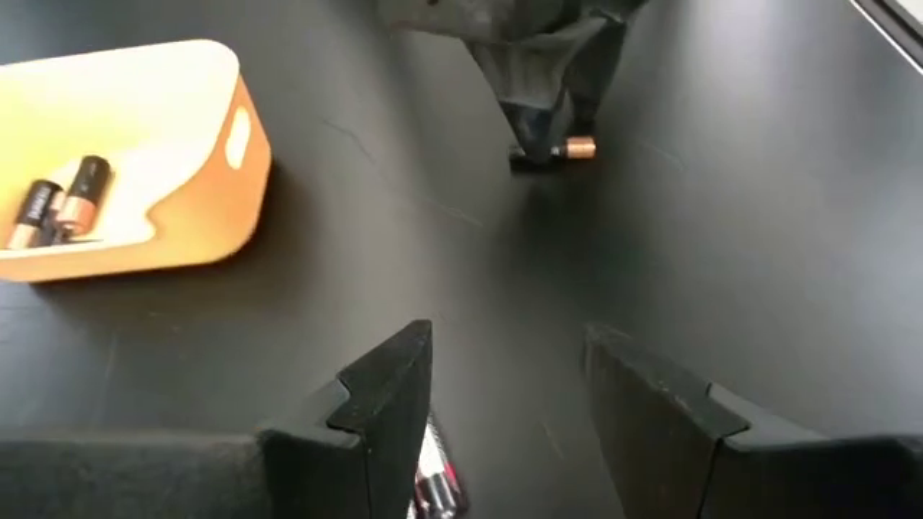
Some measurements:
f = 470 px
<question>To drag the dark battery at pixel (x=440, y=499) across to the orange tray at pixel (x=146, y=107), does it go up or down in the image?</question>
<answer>up</answer>
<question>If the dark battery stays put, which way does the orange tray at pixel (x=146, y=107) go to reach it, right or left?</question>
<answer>right</answer>
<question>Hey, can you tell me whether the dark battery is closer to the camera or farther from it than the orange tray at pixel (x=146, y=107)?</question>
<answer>closer</answer>
